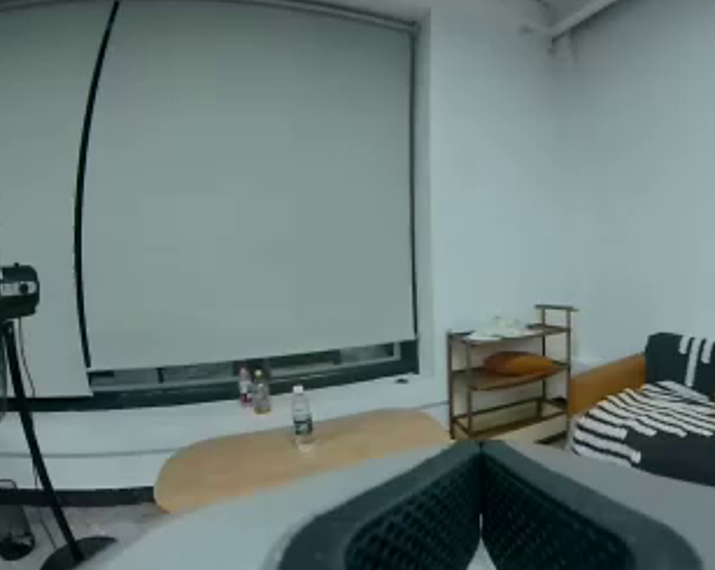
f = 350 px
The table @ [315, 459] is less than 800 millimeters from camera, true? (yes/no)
no
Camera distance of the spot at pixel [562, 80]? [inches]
75.6 inches
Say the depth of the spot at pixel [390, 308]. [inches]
80.0 inches
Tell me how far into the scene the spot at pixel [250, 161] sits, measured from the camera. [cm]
181.1 centimeters
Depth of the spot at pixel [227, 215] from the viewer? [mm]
1807 millimeters
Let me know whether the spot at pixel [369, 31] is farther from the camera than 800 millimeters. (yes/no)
yes
